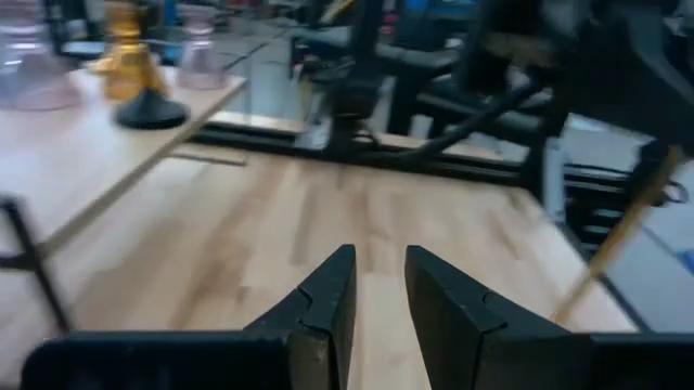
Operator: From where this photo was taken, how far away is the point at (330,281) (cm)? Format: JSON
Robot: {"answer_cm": 7.9}
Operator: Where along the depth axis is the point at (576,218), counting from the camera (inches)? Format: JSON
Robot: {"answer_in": 29.0}
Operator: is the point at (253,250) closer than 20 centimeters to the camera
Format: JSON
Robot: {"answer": false}
